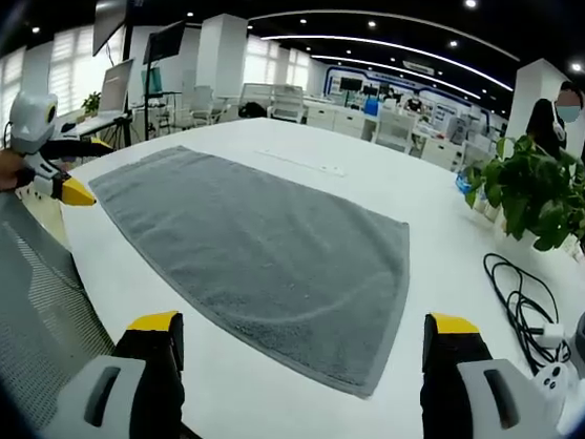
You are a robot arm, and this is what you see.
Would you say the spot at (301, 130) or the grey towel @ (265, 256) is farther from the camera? the spot at (301, 130)
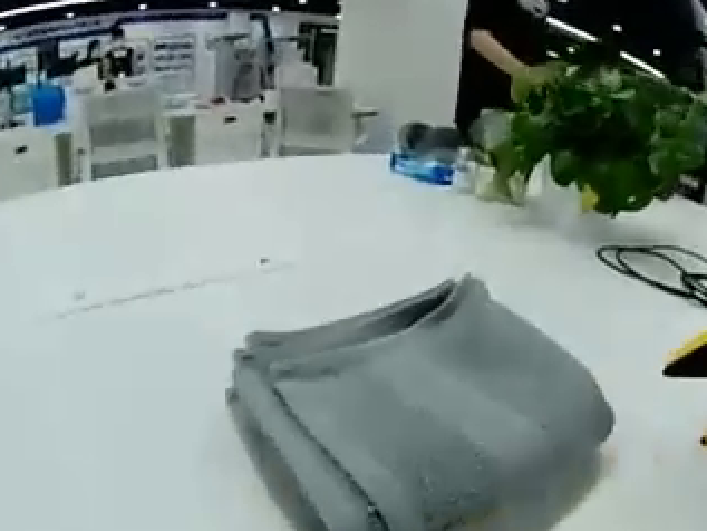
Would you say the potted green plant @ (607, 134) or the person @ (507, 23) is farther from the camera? the person
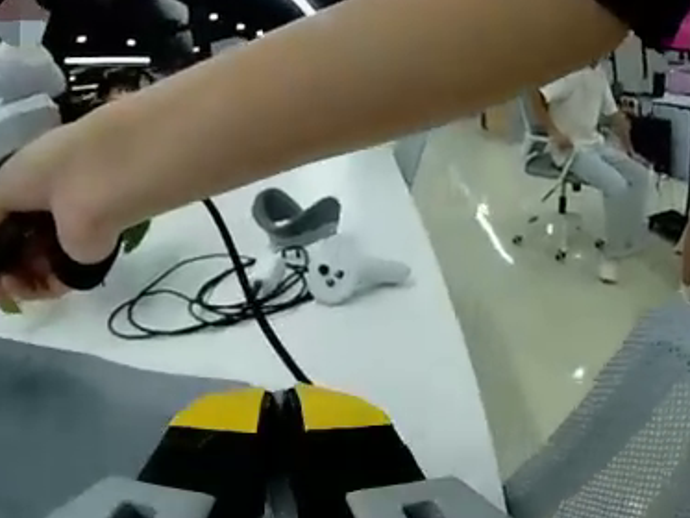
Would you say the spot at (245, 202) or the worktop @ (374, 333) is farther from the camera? the spot at (245, 202)
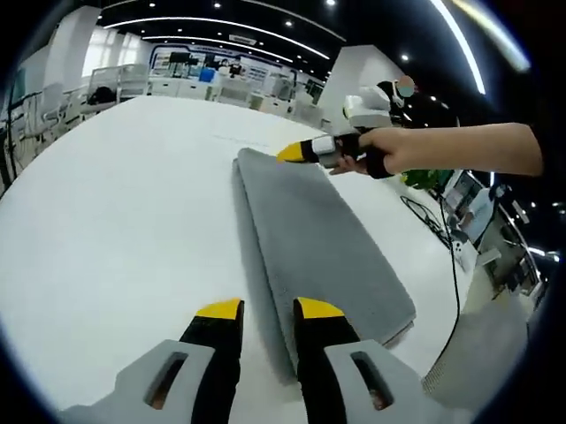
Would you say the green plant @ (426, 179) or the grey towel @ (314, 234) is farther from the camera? the green plant
